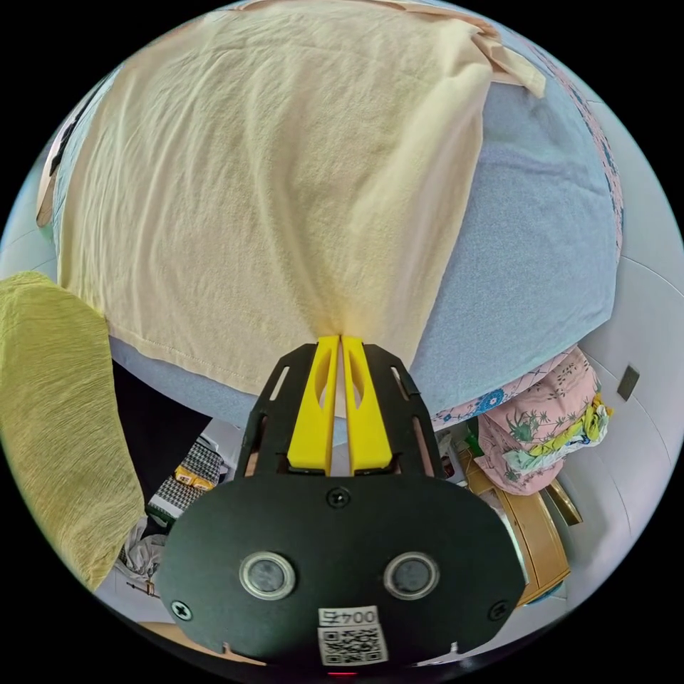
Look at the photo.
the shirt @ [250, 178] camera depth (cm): 12.1
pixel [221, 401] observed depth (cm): 24.3
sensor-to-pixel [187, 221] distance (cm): 13.2
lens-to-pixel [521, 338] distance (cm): 22.1
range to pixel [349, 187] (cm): 13.2
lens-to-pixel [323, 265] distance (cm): 16.3
